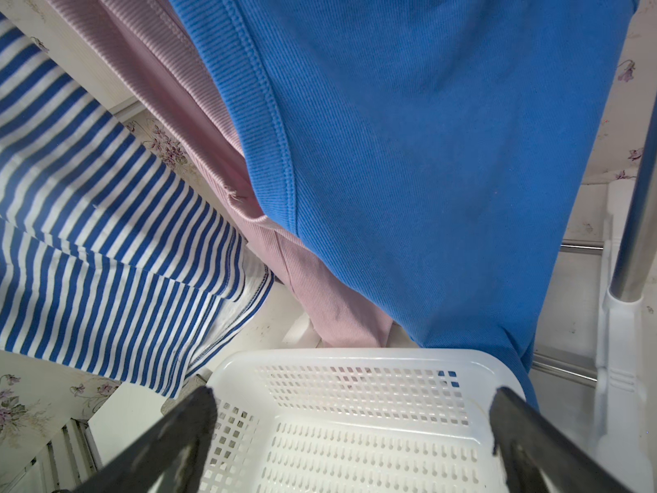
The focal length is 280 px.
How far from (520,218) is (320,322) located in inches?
8.99

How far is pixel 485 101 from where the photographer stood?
20.4 cm

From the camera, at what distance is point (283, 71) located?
0.457 ft

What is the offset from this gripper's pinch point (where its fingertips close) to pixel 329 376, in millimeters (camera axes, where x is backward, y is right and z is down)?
(-223, -6, 89)

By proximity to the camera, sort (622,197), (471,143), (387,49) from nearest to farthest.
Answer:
(387,49)
(471,143)
(622,197)

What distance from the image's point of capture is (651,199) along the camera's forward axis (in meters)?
0.182

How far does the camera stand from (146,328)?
31.7 centimetres

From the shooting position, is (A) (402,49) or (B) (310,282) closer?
(A) (402,49)

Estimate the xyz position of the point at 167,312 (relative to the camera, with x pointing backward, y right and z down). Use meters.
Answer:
(-0.321, -0.177, 0.068)

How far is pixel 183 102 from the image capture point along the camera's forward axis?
19.3 cm

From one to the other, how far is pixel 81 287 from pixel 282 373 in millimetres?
218

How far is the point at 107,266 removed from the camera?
0.279m

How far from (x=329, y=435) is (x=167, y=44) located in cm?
39.1

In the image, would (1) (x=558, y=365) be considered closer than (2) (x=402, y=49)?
No

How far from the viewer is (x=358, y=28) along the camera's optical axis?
159mm

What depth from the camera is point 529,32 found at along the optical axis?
7.44 inches

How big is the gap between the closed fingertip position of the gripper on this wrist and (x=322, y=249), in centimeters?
9.9

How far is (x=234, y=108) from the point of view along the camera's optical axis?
0.454 ft

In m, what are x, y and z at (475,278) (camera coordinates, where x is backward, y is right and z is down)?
(-0.258, 0.143, 0.029)

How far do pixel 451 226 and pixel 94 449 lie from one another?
2.343 feet

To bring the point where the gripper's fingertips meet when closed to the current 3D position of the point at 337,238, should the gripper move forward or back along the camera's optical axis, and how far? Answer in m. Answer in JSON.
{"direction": "forward", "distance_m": 0.089}

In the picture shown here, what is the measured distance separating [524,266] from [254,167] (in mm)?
256

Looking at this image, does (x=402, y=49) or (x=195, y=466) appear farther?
(x=402, y=49)

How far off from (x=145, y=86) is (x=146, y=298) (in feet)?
0.685

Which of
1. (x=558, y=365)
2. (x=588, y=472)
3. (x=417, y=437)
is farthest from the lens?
(x=417, y=437)

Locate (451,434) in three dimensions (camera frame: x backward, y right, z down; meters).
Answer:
(-0.284, 0.131, 0.186)

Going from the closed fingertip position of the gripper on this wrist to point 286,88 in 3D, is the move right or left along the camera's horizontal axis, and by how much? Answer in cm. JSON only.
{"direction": "left", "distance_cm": 2.9}
